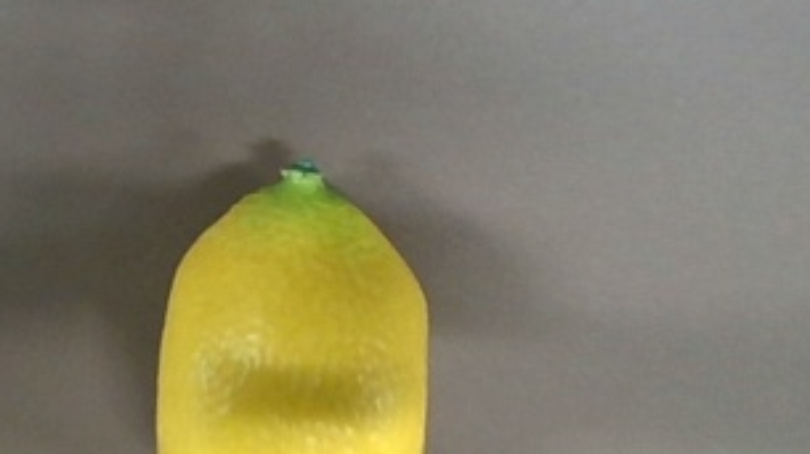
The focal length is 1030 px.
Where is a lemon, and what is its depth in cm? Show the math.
Position in the image: (293, 338)
Edges: (160, 371), (426, 371)
Size in pixels = 426 − 160 = 266 px
Actual size ≈ 5.4 cm
Distance from the camera = focal length × actual size / size in pixels = 1030 × 5.4 / 266 = 20.9 cm
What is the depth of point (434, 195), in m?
0.245
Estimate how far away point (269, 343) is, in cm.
19.9
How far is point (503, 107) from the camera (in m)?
0.238
